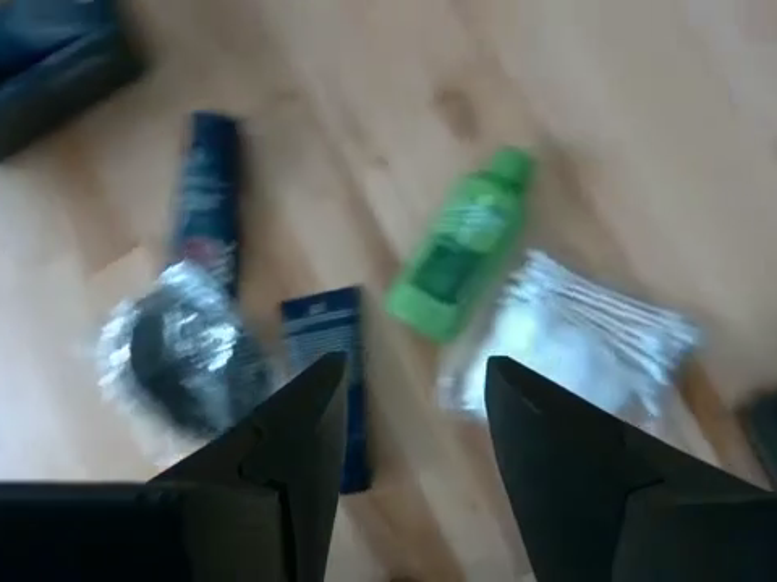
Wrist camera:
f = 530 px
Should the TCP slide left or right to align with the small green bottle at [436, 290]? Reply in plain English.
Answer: Looks like right.
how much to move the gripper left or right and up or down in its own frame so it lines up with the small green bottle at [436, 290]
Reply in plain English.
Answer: You'd move 0.021 m to the right and 0.027 m down.
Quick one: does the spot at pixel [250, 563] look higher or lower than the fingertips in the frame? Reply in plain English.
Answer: In the frame, the spot at pixel [250, 563] appears lower than the fingertips.
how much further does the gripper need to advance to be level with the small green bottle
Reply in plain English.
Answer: Something like 0.139 m.
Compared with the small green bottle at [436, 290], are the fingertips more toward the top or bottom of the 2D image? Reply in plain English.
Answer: The fingertips are closer to the bottom edge than the small green bottle at [436, 290].
